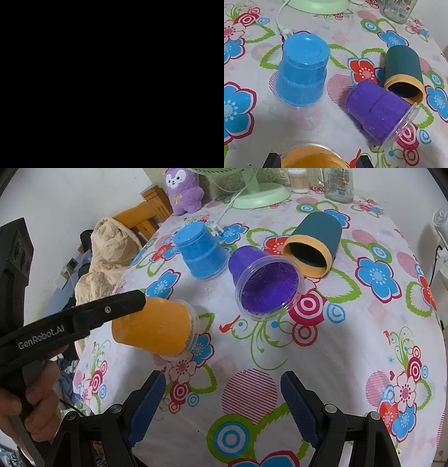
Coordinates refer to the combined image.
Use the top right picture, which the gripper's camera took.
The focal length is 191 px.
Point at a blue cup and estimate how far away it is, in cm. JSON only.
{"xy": [302, 72], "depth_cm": 20.6}
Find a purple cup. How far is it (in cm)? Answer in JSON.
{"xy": [379, 112], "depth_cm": 21.0}
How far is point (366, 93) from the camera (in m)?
0.226
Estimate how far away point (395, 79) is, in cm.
25.8
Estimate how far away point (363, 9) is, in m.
0.460
